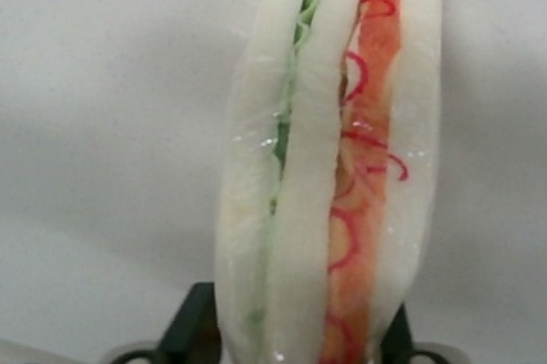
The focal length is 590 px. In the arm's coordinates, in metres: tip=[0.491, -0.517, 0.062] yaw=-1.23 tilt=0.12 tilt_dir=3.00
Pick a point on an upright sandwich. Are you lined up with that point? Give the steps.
Upright sandwich: at (332, 161)
Spot straight below the gripper: (299, 312)
Offset right in the picture ≈ 0.010 m
Offset up in the picture ≈ 0.049 m
Picture right, in the arm's axes = (cos(yaw), sin(yaw)) = (cos(-1.23), sin(-1.23)) = (0.334, -0.942)
Picture up, in the arm's axes = (-sin(yaw), cos(yaw)) = (0.942, 0.334)
Move = offset right × picture right + offset up × picture up = 0.010 × (0.334, -0.942) + 0.049 × (0.942, 0.334) = (0.049, 0.007) m
Target = tip + move = (0.491, -0.517) + (0.049, 0.007) = (0.540, -0.510) m
Length of the move = √(0.049² + 0.007²) = 0.049 m
Lined up (within 0.02 m)? 0.049 ≥ 0.02, so no
